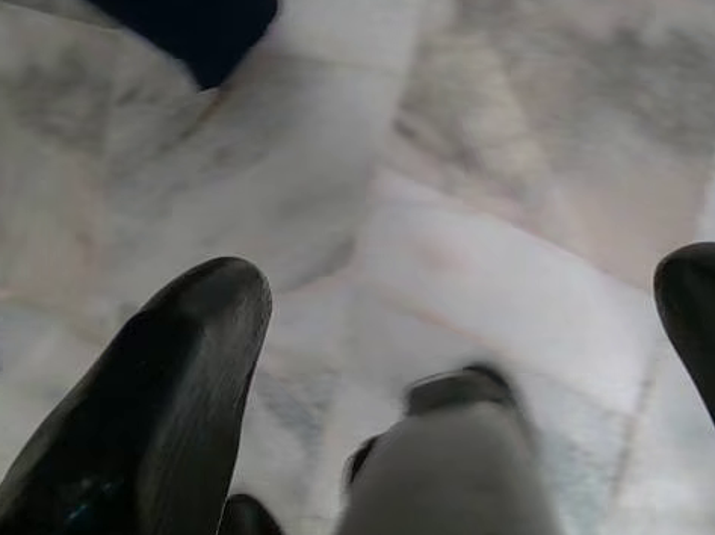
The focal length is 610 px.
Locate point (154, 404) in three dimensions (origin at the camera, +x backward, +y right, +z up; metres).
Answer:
(-0.062, -0.020, -0.014)

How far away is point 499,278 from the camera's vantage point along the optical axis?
1.963 feet

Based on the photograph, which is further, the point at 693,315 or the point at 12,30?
the point at 12,30

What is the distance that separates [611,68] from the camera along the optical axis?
589mm

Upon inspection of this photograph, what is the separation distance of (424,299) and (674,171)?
0.881 ft

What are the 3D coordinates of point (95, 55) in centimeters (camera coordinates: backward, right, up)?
(-77.9, -33.6, 27.3)

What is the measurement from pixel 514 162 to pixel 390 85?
0.153 metres

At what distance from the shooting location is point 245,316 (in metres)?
0.094

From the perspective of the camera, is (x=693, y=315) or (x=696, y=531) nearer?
(x=693, y=315)

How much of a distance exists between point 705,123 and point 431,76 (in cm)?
26.7

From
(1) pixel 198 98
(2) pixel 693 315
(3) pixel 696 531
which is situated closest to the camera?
(2) pixel 693 315

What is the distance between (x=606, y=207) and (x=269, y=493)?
1.448 feet

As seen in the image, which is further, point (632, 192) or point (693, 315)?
point (632, 192)

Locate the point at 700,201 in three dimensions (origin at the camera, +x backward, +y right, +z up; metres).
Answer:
(-0.566, 0.323, 0.062)

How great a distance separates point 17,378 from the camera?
2.386 ft

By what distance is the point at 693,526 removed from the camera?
1.813 ft

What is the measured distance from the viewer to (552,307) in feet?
1.925

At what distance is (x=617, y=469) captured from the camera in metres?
0.568

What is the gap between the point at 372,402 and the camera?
61.8 cm

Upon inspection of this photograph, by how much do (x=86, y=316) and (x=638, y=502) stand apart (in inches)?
23.99

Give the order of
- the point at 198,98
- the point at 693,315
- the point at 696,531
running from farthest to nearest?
the point at 198,98, the point at 696,531, the point at 693,315

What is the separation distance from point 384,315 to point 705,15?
16.78 inches

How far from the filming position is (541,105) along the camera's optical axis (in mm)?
601
